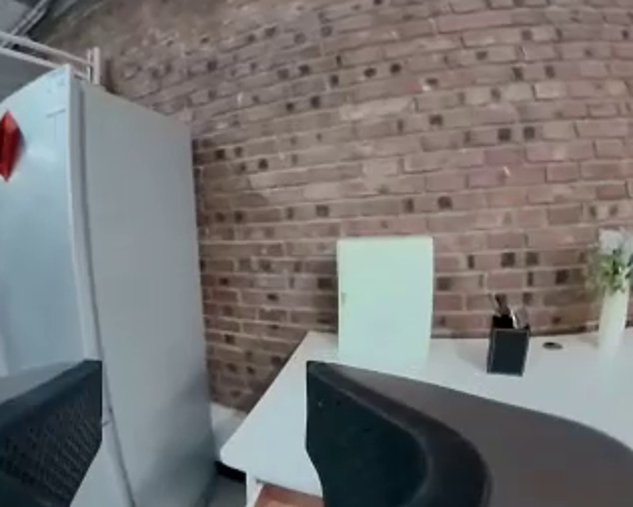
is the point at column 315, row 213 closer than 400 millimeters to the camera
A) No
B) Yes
A
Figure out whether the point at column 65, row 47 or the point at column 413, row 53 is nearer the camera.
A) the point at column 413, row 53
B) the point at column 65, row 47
A
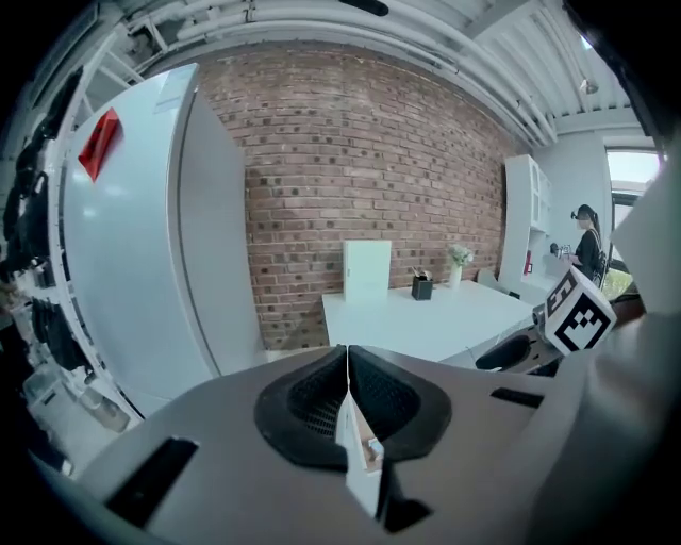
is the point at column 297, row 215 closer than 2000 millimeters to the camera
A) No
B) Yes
B
